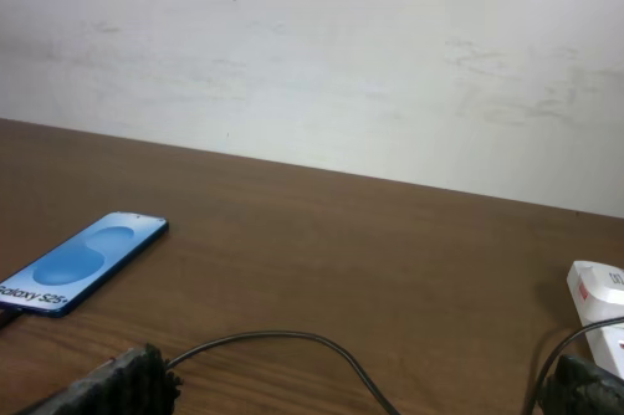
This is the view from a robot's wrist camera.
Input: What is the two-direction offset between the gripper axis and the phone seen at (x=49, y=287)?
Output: left 271 mm / down 123 mm
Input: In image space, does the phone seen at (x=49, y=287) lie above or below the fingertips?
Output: above
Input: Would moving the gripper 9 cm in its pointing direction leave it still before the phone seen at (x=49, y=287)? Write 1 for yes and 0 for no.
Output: 1
